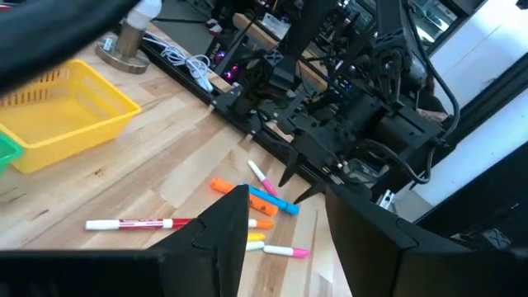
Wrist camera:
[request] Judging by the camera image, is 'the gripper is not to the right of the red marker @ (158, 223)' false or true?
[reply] false
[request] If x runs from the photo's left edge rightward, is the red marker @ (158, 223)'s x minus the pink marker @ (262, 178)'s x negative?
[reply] yes
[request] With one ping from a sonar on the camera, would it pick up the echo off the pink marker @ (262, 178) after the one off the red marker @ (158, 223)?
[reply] yes
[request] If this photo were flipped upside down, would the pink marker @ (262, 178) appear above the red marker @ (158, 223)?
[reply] no
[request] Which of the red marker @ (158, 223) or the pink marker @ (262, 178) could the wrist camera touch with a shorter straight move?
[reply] the red marker
